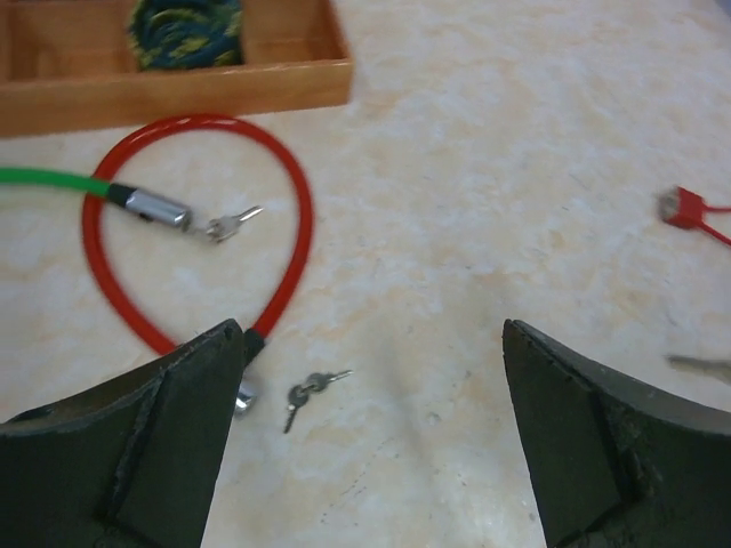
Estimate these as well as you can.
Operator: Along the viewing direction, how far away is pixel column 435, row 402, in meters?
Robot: The depth is 0.317 meters.
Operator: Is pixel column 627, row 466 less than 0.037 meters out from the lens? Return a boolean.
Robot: false
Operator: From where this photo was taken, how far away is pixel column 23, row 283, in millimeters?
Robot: Pixel column 23, row 283 sits about 301 millimeters away.
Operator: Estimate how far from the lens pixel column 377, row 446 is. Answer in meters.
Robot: 0.298 meters from the camera.
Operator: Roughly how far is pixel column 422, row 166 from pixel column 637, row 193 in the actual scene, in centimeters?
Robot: Somewhere around 22.1 centimeters.
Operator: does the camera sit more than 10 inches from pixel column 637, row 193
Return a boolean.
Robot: true
